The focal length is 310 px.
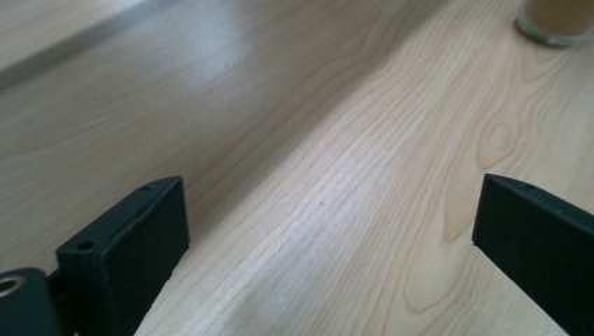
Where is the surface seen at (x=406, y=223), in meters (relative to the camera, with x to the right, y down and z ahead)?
(0.065, 0.033, 0.180)

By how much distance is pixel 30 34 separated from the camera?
0.884ft

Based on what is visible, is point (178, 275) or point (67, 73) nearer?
point (178, 275)

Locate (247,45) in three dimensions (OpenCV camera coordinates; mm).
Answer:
(-44, -109, 269)

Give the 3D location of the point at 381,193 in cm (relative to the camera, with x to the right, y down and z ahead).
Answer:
(5.3, 1.6, 19.1)

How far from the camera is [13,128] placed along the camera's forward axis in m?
0.210

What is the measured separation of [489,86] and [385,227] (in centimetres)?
16.5

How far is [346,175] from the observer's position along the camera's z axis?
196 millimetres

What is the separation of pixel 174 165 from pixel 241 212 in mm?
57

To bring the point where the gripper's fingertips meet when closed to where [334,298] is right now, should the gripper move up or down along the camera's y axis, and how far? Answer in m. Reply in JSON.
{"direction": "down", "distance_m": 0.059}

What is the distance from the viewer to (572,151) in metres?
0.215

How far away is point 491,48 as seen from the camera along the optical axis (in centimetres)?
27.8

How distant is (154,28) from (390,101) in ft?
0.729

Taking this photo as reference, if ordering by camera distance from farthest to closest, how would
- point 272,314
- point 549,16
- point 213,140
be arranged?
1. point 549,16
2. point 213,140
3. point 272,314

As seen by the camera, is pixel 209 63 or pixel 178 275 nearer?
pixel 178 275

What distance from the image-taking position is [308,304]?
15.2cm

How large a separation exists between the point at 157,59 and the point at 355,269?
22.8 centimetres

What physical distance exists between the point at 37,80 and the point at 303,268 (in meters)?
0.253

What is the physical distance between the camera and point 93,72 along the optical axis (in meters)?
0.245

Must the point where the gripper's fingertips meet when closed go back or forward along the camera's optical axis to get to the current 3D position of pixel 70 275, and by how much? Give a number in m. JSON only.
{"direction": "back", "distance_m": 0.059}

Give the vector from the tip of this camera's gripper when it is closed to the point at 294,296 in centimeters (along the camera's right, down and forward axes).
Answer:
(-1.1, 5.8, 4.1)

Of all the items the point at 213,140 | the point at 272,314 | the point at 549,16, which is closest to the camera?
the point at 272,314

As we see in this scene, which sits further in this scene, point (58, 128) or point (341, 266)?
point (58, 128)

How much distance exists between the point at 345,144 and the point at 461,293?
4.34 inches

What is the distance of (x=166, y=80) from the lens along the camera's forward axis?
241mm

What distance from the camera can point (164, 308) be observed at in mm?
152

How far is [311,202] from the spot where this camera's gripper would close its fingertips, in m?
0.072
